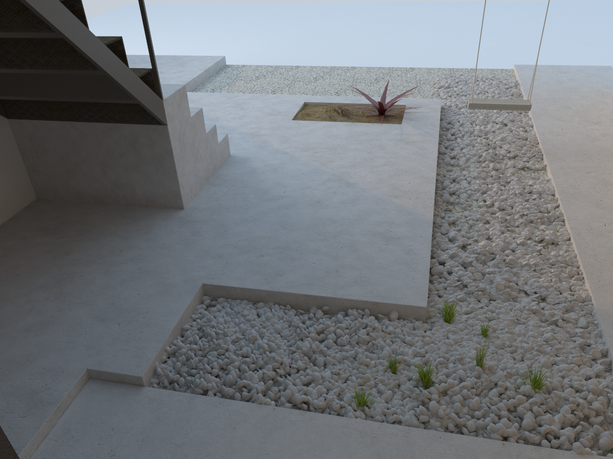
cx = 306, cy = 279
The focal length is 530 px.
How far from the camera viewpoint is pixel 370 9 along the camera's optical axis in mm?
13890

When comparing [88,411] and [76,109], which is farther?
[76,109]

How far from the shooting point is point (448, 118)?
5.03 metres

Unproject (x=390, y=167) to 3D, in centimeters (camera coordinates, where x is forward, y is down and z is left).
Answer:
(399, -85, -63)

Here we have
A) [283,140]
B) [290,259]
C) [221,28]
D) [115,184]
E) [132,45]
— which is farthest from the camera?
[221,28]

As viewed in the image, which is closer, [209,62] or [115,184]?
[115,184]

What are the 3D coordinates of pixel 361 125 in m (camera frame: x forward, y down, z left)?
(4.74, -1.38, -0.49)

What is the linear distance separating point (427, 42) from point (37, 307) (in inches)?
395

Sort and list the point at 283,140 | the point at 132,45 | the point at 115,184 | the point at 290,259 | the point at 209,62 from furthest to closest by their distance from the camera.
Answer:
1. the point at 132,45
2. the point at 209,62
3. the point at 283,140
4. the point at 115,184
5. the point at 290,259

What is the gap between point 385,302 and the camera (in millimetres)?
2667

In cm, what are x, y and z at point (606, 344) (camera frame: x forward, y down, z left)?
(247, 30, -140)

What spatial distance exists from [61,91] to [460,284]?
246 centimetres

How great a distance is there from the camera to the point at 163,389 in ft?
7.88

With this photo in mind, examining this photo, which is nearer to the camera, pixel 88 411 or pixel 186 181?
pixel 88 411

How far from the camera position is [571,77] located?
5881mm

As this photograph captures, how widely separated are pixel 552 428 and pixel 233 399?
132cm

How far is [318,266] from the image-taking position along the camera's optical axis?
9.70 ft

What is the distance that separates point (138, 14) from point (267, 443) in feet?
52.0

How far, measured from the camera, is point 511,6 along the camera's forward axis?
44.0ft

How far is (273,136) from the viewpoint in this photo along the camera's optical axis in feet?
15.1

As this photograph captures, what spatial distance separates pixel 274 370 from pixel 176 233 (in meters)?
1.32

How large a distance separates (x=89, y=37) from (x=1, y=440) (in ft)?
5.84

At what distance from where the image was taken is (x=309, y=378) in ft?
7.76
